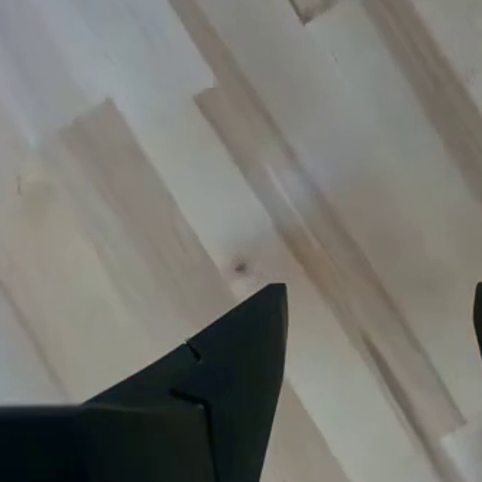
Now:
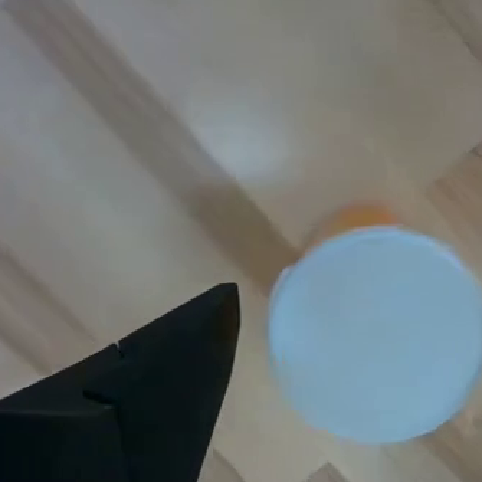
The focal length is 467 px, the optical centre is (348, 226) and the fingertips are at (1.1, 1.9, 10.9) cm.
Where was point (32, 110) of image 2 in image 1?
[358, 69]
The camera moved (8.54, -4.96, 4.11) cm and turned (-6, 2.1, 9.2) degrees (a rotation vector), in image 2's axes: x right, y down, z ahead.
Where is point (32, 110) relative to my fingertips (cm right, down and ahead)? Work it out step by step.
Match in image 1: (358, 69)
Lens distortion: small
With the camera's turn undone = (358, 69) rotated by (6, -2.1, -9.2) degrees = (311, 14)
Parallax in x = 311 − 32 = 279 px
Pixels from centre = 311 − 348 = -37 px
Depth = (focal length × move right − pixels from centre × move ahead) / parallax = (467 × 8.54 − (-37) × 4.11) / 279 = (3988.18 − (-152.07)) / 279 = 4140.25 / 279 = 14.8 cm
Right of the camera ≈ -10.2 cm
Down from the camera ≈ -3.8 cm
Offset = (right, down, depth) − fingertips = (-10.2, -3.8, 14.8) − (1.1, 1.9, 10.9) = (-11.3, -5.7, 3.9) cm
Would closing now pinch that exact spot? no
